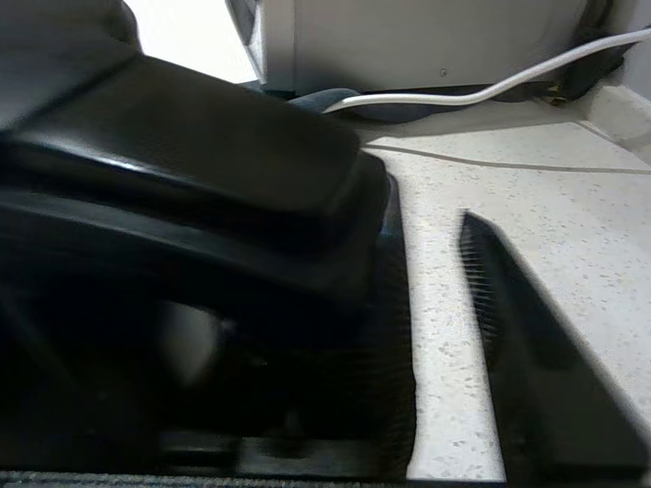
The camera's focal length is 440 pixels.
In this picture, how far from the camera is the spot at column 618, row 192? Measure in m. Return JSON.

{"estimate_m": 0.380}

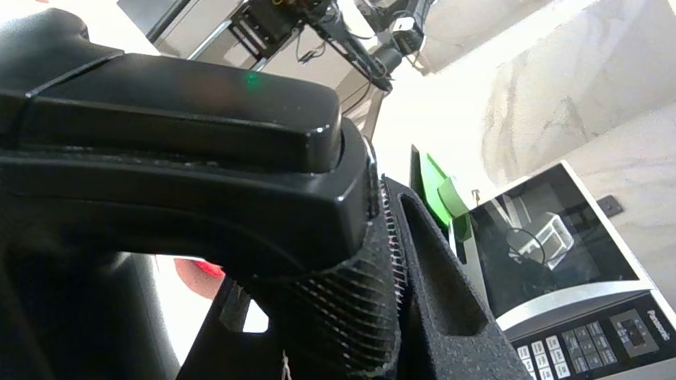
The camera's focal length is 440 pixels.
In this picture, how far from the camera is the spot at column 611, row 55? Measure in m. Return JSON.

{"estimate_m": 1.338}

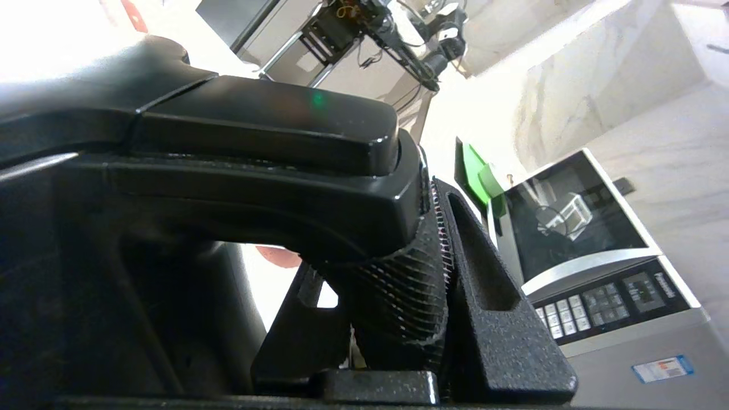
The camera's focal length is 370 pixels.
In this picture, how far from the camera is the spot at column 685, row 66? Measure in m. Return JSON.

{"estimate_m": 1.184}

